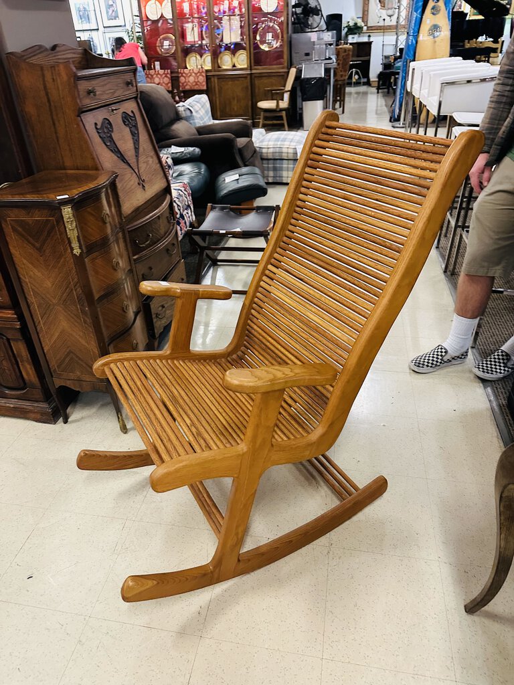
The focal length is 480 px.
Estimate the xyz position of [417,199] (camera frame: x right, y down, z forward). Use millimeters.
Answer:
(454, -405, 1362)

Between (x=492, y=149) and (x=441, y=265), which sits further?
(x=441, y=265)

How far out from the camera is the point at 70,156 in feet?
6.51

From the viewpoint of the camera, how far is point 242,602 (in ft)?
4.67

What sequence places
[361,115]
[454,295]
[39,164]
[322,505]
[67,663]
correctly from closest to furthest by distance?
[67,663], [322,505], [39,164], [454,295], [361,115]

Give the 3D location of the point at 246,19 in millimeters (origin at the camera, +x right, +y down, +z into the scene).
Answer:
(-159, -4963, 7387)

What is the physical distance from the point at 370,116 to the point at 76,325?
840 centimetres

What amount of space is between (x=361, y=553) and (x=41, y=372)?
1.46 meters

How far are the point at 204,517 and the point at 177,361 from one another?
549 millimetres

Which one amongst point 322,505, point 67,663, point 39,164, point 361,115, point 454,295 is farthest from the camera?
point 361,115

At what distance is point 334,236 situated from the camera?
1613 mm

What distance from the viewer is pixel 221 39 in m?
7.61

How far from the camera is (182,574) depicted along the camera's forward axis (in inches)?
54.6

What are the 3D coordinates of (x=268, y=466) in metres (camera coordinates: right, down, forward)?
(0.03, 0.34, 1.33)

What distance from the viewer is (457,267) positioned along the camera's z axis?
3354 millimetres

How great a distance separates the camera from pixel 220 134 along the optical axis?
437 cm

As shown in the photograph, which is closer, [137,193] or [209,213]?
[137,193]

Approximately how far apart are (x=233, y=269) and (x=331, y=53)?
21.8ft

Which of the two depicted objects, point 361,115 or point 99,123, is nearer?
point 99,123

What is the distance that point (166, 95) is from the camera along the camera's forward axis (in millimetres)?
5141

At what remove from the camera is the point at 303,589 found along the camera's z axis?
1.45 metres

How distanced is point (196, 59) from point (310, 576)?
27.3ft

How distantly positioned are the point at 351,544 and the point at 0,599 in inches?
43.2
